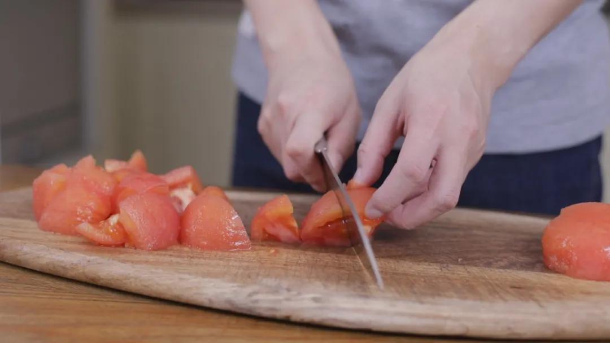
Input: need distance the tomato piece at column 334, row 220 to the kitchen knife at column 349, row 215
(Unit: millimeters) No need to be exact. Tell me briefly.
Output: Straight line: 27 mm.
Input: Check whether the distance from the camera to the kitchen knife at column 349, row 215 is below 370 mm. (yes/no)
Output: No
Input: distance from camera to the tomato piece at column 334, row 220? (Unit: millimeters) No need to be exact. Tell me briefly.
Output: Looks like 809 mm.
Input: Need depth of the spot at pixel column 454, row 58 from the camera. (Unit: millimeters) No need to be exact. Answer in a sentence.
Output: I'd say 785 mm.
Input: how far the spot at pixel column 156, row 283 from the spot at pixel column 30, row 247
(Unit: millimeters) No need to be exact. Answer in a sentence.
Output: It's about 114 mm.
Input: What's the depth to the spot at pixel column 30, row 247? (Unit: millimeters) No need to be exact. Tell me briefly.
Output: Looks like 765 mm.
